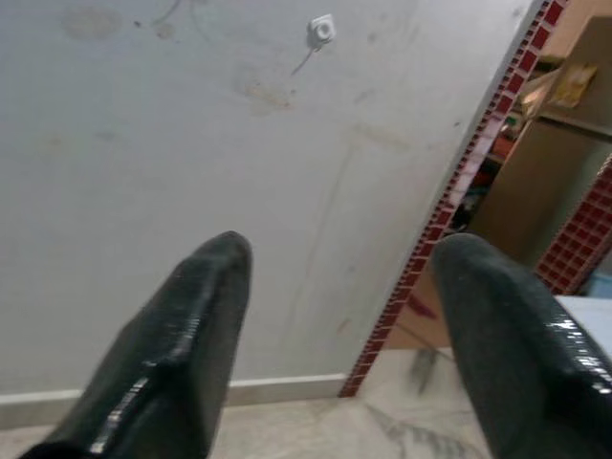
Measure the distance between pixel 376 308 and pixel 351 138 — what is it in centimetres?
52.3

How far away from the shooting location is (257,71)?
27.63 inches

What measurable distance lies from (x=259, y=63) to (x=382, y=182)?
40.0 cm

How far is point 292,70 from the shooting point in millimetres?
726

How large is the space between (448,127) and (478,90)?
0.356 feet

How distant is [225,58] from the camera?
2.198 feet

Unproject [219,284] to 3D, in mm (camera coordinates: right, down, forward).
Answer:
(-16, 11, 73)

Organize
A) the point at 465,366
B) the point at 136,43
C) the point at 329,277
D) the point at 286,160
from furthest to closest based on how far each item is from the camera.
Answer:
the point at 329,277 → the point at 286,160 → the point at 136,43 → the point at 465,366

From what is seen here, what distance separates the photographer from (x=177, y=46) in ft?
2.073

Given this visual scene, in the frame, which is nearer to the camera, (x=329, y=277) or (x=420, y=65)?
(x=420, y=65)

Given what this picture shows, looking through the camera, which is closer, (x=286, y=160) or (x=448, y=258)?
(x=448, y=258)

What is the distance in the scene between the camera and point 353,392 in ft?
4.032

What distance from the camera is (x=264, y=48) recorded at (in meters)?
0.688

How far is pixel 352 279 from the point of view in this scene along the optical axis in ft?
3.383

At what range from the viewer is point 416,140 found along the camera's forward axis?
910 mm

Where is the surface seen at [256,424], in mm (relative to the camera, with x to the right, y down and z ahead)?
(-128, 536, 1033)

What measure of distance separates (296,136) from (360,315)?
0.567 metres

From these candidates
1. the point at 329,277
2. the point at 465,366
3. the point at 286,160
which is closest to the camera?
the point at 465,366

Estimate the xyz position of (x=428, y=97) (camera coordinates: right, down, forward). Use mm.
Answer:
(283, -290, 872)

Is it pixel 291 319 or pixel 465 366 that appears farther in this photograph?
pixel 291 319

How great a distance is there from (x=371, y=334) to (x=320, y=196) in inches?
19.41

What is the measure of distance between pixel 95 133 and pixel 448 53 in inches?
28.76

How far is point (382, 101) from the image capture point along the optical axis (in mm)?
834
